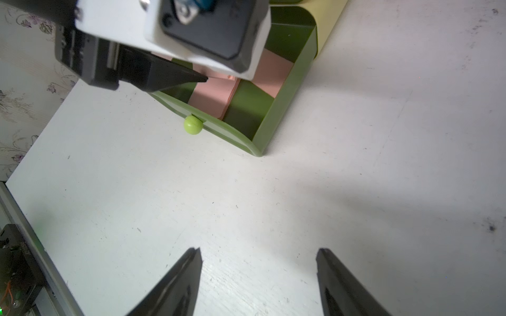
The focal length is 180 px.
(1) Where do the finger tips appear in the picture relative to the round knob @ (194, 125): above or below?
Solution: Below.
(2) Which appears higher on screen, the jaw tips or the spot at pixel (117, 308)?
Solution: The jaw tips.
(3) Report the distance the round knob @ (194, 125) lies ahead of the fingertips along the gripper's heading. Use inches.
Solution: 5.9
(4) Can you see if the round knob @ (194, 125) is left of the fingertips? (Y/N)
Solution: Y.
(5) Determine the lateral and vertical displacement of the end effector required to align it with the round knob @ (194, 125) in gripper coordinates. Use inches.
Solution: left 3.0, up 0.9
